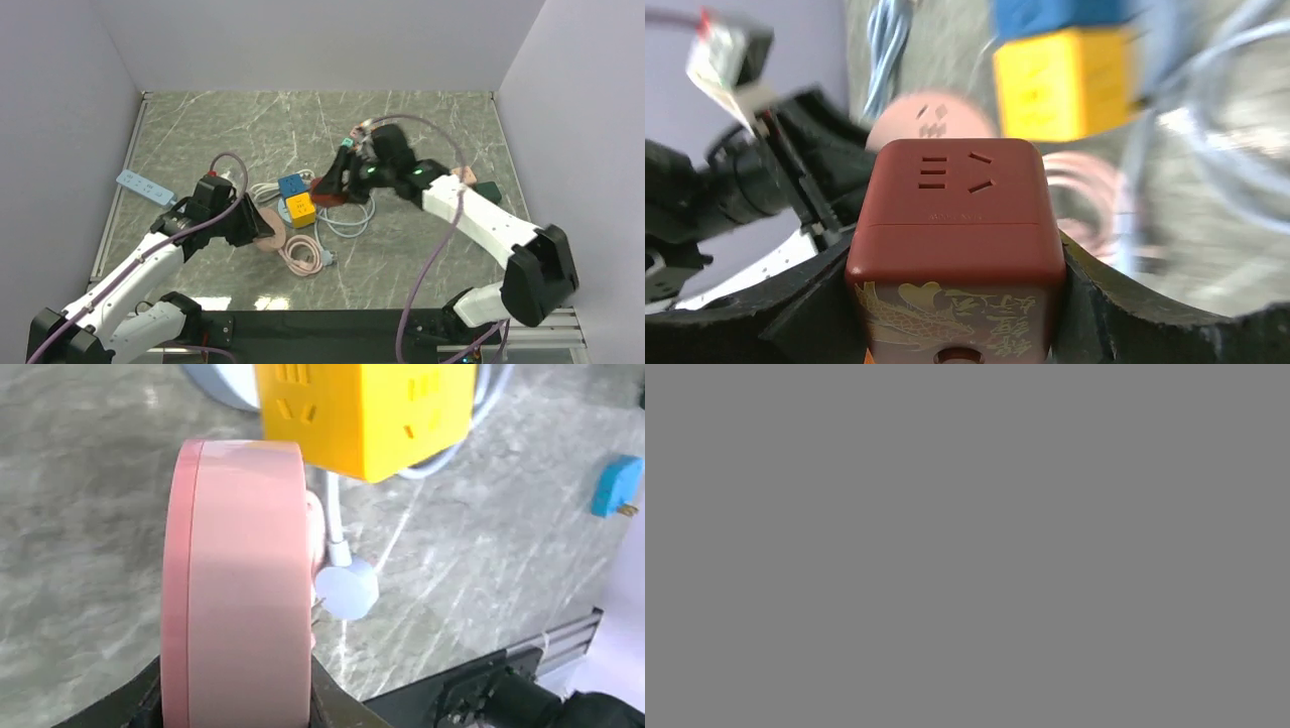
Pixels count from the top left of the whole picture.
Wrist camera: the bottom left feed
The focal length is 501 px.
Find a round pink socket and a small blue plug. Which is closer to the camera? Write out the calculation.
Round pink socket: pixel (239, 632), depth ≈ 9.5 cm
Small blue plug: pixel (619, 484), depth ≈ 51.8 cm
Comparison: 9.5 < 51.8
Closer: round pink socket
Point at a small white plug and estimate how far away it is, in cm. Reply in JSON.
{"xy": [345, 588], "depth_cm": 28.8}
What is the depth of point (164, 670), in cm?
9.3
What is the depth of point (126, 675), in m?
0.254
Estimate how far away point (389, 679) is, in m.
0.418
